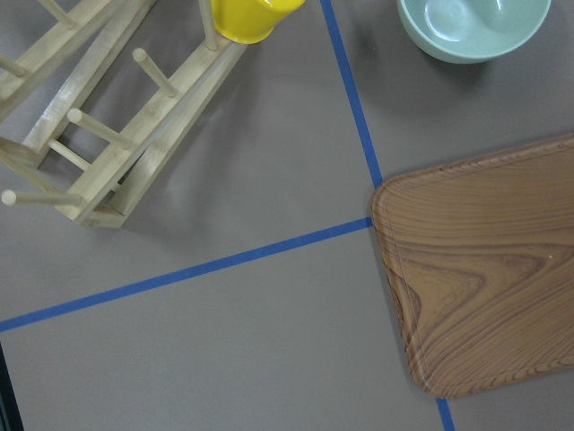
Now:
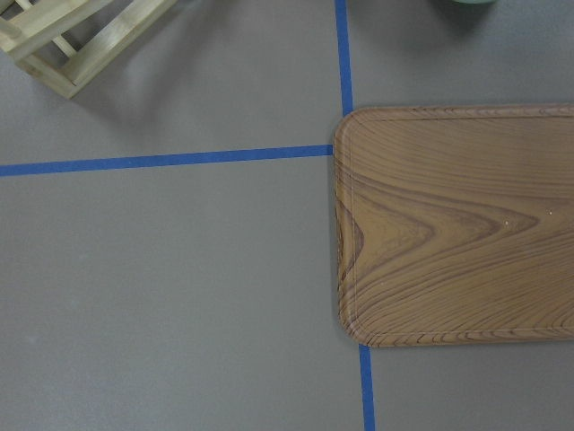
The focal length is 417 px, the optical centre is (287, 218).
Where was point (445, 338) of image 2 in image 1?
[516, 376]
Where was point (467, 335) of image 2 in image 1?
[536, 369]
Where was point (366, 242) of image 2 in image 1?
[423, 303]
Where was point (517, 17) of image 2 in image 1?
[517, 60]
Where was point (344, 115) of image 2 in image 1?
[376, 187]
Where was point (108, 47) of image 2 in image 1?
[148, 174]
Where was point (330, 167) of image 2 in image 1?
[373, 238]
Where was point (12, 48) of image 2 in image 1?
[77, 215]
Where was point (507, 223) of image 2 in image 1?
[550, 256]
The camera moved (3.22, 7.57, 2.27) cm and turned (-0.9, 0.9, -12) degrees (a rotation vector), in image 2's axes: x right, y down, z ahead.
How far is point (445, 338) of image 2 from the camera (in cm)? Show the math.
Match in image 1: (516, 376)
Lens distortion: small
Without the rotation = (516, 376) rotated by (0.9, -0.9, 12) degrees = (470, 410)
Disparity in y = 410 - 338 = 72 px
Pixels from centre = 410 - 218 = 192 px
Depth = (focal length · move down - pixels from centre · move ahead) / disparity = (417 · 7.57 - 192 · 2.27) / 72 = (3156.69 - 435.84) / 72 = 2720.85 / 72 = 37.8 cm
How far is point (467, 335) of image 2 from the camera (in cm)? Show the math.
Match in image 1: (536, 369)
Lens distortion: small
Without the rotation = (536, 369) rotated by (0.9, -0.9, 12) degrees = (490, 407)
Disparity in y = 407 - 335 = 72 px
Pixels from centre = 407 - 218 = 189 px
Depth = (focal length · move down - pixels from centre · move ahead) / disparity = (417 · 7.57 - 189 · 2.27) / 72 = (3156.69 - 429.03) / 72 = 2727.66 / 72 = 37.9 cm
